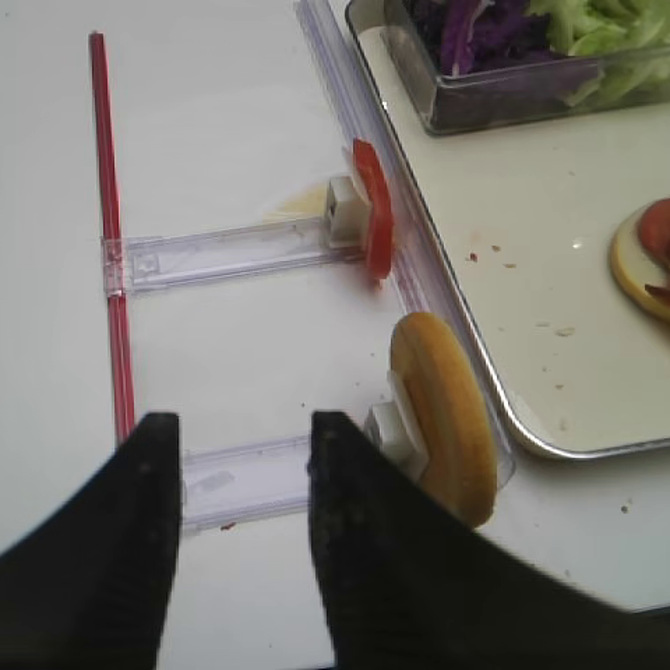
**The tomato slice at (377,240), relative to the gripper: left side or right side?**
right

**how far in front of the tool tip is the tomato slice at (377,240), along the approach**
0.24m

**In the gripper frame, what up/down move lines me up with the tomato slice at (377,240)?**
down: 0.03m

